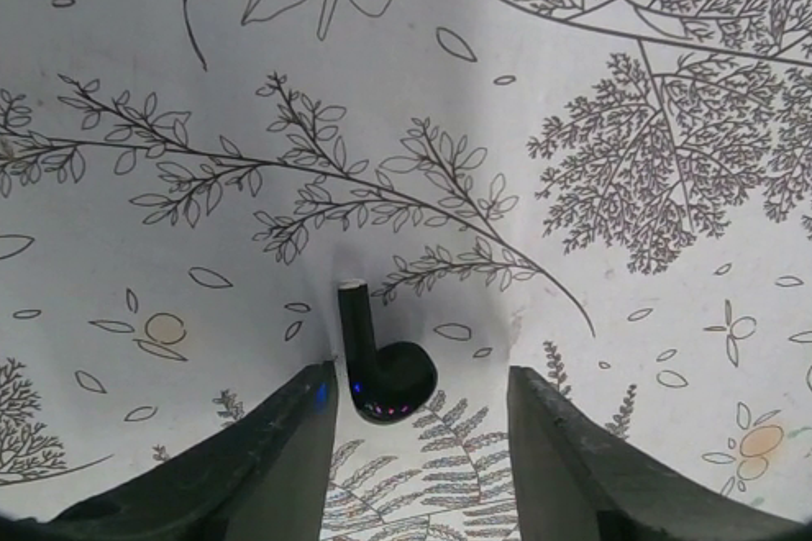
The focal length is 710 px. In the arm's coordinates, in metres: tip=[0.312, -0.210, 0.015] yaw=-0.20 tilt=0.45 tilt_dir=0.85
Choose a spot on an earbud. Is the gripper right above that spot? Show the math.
Earbud: pixel (392, 377)
Going straight down, the gripper lands at: (418, 379)
Error right in the image ≈ -0.005 m
Error up in the image ≈ 0.001 m
Image right, in the arm's axes = (cos(yaw), sin(yaw)) = (cos(-0.20), sin(-0.20)) = (0.980, -0.199)
Image up, in the arm's axes = (-sin(yaw), cos(yaw)) = (0.199, 0.980)
Move = error right * image right + error up * image up = -0.005 * (0.980, -0.199) + 0.001 * (0.199, 0.980) = (-0.005, 0.002) m
New position = tip + move = (0.312, -0.210) + (-0.005, 0.002) = (0.307, -0.208) m
Length of the move = sqrt((-0.005)^2 + 0.002^2) = 0.005 m
Lined up (within 0.02 m)? 0.005 < 0.02, so yes
